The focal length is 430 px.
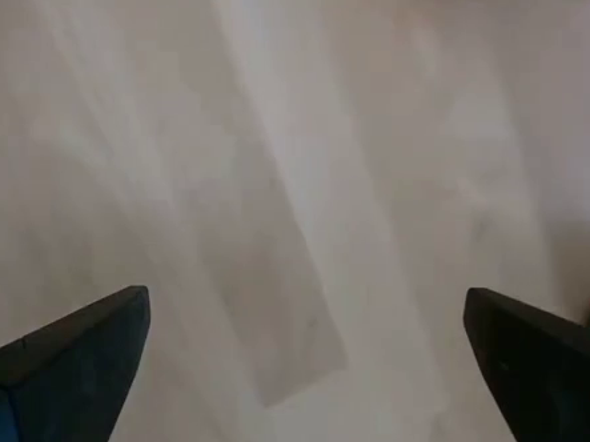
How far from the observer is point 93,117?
0.175 meters

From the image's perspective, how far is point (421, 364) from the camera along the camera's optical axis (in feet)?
0.759

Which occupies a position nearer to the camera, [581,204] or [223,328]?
[223,328]

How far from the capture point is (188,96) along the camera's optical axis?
0.189 metres

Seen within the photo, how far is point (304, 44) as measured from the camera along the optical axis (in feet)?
0.685

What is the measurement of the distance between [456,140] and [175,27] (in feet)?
0.507

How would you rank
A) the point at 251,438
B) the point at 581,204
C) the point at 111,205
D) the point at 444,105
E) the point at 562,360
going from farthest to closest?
the point at 581,204
the point at 444,105
the point at 251,438
the point at 111,205
the point at 562,360

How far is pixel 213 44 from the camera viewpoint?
0.634ft

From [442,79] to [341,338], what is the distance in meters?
0.147

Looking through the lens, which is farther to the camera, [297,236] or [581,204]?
[581,204]

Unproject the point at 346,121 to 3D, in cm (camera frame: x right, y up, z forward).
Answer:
(2.5, 4.9, 21.7)

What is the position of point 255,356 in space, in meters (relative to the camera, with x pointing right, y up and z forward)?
(-0.019, -0.063, 0.199)

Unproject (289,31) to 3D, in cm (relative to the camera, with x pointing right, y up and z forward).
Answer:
(-0.3, 9.0, 20.6)

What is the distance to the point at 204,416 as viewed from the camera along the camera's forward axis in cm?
19.1

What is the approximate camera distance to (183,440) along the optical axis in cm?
18.8

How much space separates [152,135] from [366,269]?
0.121 metres

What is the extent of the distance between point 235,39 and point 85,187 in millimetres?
94

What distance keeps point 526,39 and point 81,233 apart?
0.854ft

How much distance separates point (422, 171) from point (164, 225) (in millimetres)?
135

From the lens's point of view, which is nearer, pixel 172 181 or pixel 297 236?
pixel 172 181

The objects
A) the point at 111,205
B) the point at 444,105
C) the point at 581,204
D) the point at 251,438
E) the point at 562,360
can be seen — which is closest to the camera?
the point at 562,360

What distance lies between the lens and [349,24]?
217 millimetres

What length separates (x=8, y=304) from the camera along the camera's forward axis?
0.164 m
